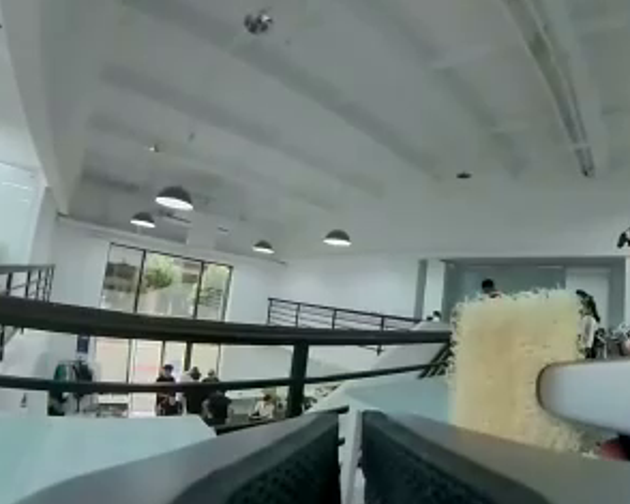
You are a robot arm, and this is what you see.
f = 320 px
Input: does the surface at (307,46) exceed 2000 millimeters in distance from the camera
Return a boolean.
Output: true
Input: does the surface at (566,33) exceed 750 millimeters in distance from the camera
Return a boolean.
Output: true
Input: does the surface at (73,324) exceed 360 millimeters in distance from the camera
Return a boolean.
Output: true
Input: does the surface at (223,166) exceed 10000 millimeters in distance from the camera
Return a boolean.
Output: false
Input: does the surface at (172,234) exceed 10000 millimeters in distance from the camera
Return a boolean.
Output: false
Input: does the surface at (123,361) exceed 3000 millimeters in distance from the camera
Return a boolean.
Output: true
